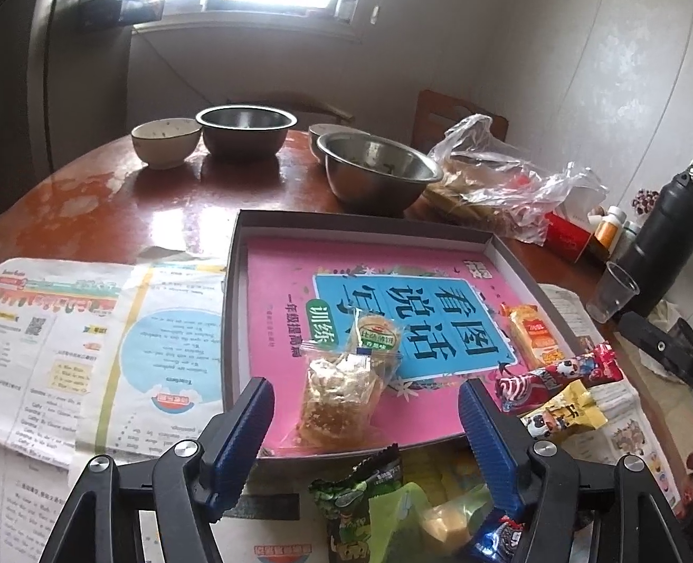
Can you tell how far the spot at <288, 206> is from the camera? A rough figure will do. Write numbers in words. Thirty-nine centimetres.
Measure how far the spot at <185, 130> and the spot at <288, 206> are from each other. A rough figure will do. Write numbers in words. Twenty-five centimetres.
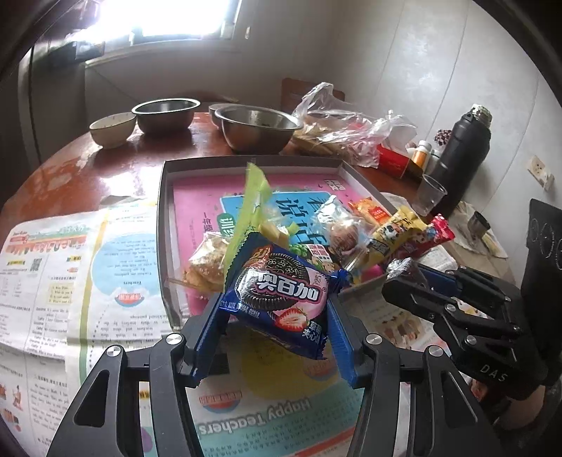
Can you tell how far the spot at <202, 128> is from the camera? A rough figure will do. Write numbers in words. Forty-six centimetres.
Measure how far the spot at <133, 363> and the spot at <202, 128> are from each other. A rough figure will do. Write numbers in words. Fifty-three centimetres.
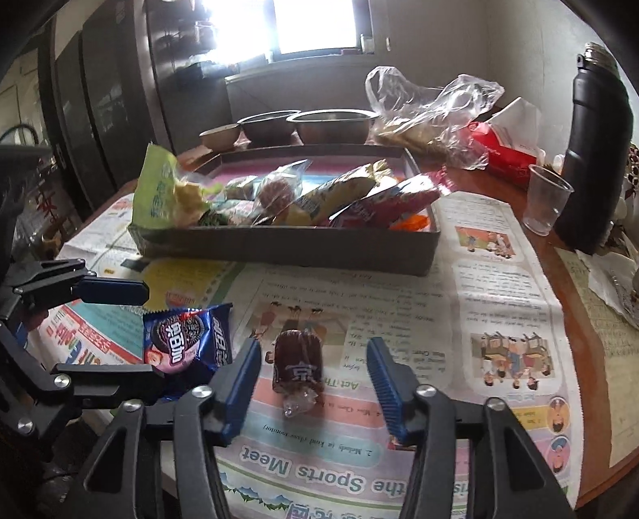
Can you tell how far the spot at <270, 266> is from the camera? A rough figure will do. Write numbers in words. Twenty centimetres.
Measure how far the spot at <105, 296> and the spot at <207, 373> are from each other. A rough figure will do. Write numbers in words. Nine centimetres.
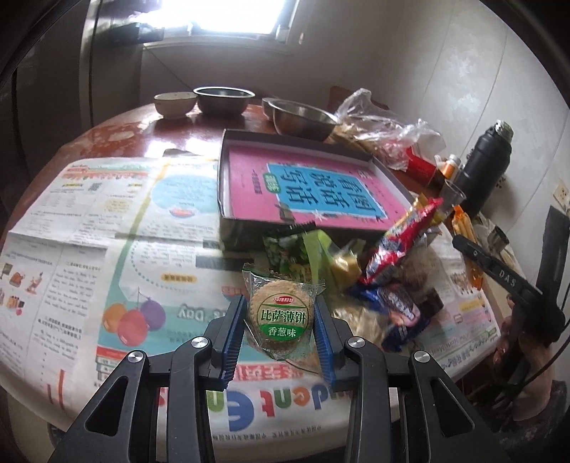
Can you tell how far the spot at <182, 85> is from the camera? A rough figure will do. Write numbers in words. Ninety-six centimetres.
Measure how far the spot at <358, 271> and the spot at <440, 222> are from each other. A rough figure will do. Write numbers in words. Twelve centimetres.
